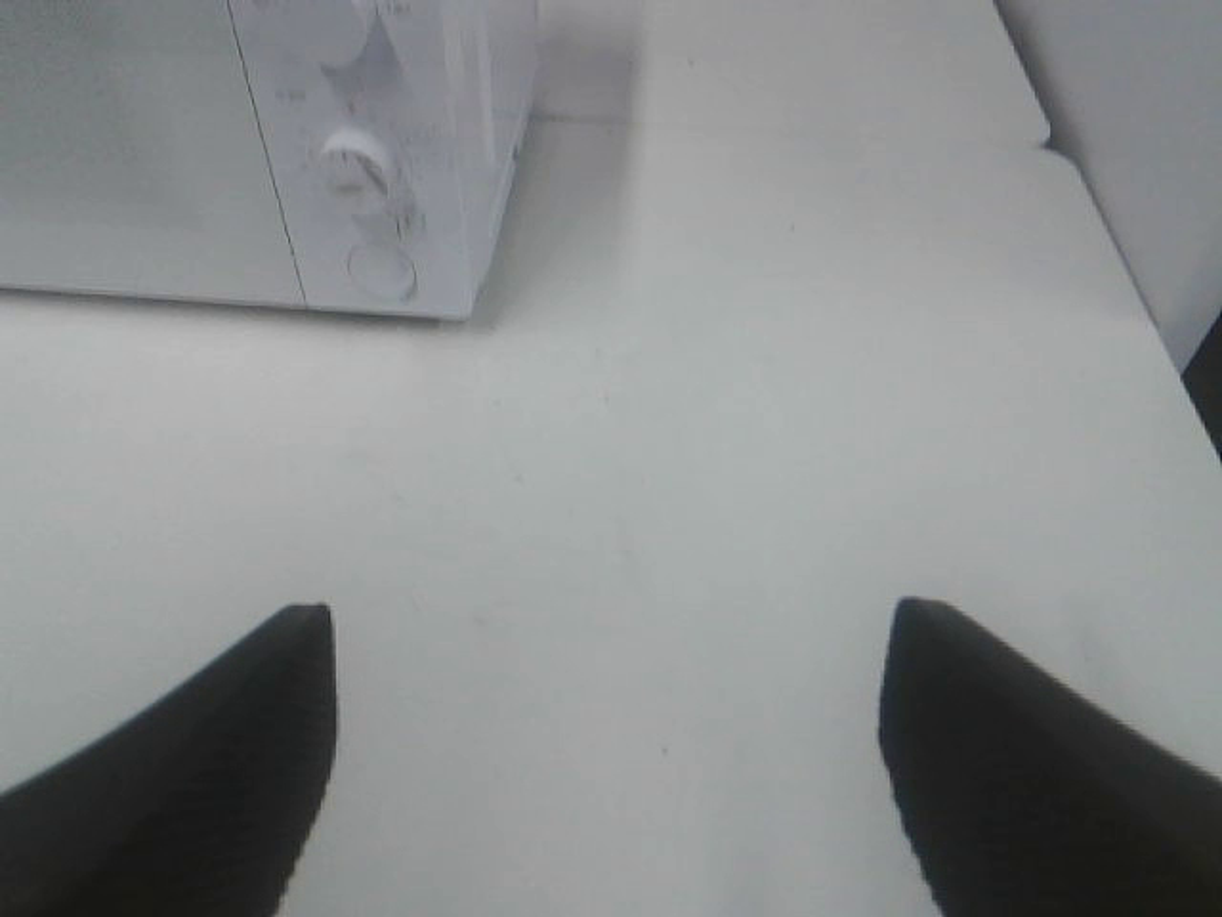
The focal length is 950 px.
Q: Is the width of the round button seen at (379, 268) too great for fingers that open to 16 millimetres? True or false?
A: True
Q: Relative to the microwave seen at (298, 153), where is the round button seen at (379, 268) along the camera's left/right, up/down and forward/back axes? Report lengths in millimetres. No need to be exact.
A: 27 millimetres to the right; 48 millimetres down; 47 millimetres forward
